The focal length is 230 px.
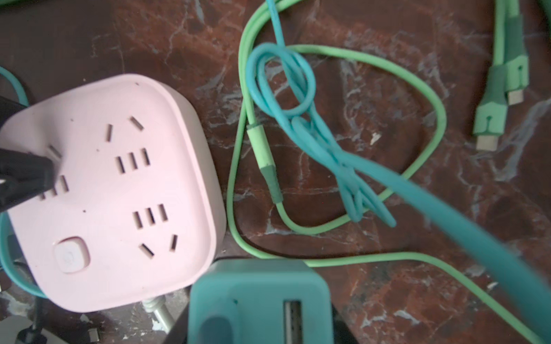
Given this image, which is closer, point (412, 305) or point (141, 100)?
point (141, 100)

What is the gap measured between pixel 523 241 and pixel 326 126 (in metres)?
0.12

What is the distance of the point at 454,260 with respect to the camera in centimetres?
14.2

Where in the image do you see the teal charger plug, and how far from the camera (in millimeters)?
(256, 313), 65 millimeters

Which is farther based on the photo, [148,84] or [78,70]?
[78,70]

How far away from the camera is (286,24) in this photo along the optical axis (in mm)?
125

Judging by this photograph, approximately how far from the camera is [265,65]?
0.13m

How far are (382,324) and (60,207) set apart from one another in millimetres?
183

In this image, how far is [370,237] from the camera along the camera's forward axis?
139 millimetres

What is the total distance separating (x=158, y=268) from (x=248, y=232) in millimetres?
50

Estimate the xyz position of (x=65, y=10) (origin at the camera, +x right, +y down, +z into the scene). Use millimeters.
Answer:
(-118, -85, 122)

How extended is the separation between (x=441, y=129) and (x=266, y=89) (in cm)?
9.2

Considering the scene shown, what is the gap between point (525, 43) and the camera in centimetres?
12.8

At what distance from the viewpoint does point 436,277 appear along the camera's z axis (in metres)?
0.14

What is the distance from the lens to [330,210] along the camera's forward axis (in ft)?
0.45

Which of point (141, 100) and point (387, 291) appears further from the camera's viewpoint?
point (387, 291)

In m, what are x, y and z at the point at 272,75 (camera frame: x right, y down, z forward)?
(-0.002, -0.049, 0.128)

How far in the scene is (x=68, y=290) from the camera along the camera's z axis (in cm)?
10.9
